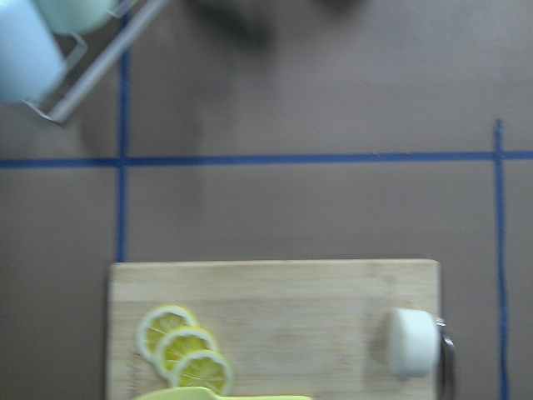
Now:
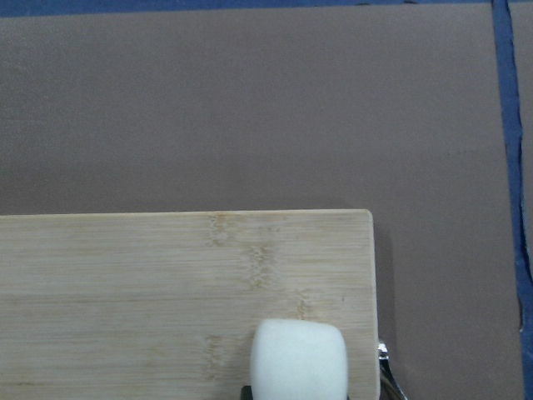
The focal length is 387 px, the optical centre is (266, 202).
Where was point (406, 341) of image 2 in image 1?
[448, 317]
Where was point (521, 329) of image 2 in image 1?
[499, 312]
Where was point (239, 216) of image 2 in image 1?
[380, 263]
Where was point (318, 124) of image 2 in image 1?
[410, 218]
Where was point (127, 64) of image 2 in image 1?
[320, 188]
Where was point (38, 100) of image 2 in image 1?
[279, 205]
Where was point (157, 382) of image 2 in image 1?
[346, 334]
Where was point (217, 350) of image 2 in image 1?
[371, 321]
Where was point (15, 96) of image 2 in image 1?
[268, 203]
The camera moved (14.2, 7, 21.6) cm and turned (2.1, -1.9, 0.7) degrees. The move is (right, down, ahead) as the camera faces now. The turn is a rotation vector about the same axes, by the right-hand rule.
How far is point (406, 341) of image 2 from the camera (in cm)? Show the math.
Same point in image 1: (448, 317)
Lens distortion: small
Corrected for the turn = (448, 317) rotated by (-2.1, 1.9, -0.7) degrees = (468, 332)
Shift in x = 468 - 406 = 62 px
Pixels from centre = 468 - 266 = 202 px
Depth = (focal length * move right - pixels from centre * move ahead) / shift = (387 * 14.2 - 202 * 21.6) / 62 = (5495.4 - 4363.2) / 62 = 1132.2 / 62 = 18.3 cm
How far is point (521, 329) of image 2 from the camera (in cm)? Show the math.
Same point in image 1: (499, 312)
Lens distortion: small
Corrected for the turn = (499, 312) rotated by (-2.1, 1.9, -0.7) degrees = (521, 327)
Shift in y = 327 - 329 = -2 px, too small to triangulate
Estimated depth: about 18.4 cm
